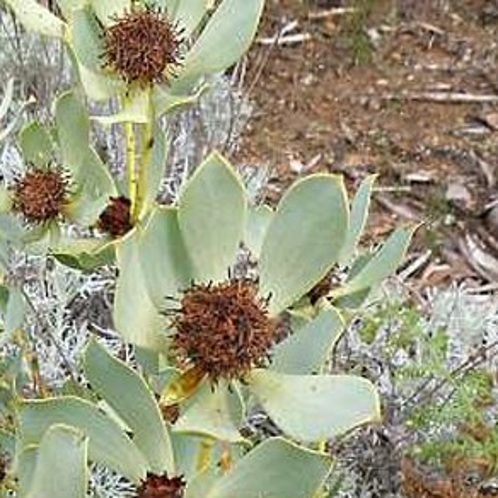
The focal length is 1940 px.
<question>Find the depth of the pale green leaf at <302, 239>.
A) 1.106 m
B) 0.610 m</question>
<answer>B)</answer>
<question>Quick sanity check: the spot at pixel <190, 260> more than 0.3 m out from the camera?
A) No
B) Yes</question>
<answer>B)</answer>
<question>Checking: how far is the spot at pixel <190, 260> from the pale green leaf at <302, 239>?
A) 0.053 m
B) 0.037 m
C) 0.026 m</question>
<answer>B)</answer>
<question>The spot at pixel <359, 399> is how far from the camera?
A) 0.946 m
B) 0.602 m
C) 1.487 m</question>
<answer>B)</answer>
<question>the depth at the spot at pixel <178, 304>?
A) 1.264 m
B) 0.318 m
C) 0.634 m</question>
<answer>C)</answer>
